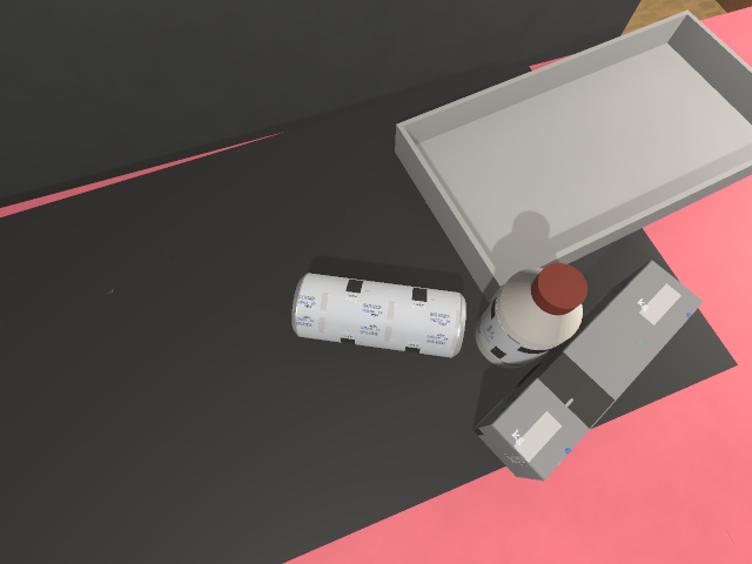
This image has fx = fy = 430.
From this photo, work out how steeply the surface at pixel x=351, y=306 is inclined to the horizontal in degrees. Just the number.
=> 9
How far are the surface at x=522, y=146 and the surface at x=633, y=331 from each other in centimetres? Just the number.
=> 22.4
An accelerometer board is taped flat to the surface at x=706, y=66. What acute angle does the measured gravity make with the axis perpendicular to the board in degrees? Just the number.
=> 90
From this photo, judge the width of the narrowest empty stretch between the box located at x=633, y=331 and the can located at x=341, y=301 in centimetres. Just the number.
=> 5.0
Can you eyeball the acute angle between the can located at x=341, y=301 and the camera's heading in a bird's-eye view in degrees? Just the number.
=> 81
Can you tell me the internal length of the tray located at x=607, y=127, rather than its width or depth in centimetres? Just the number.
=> 34.5
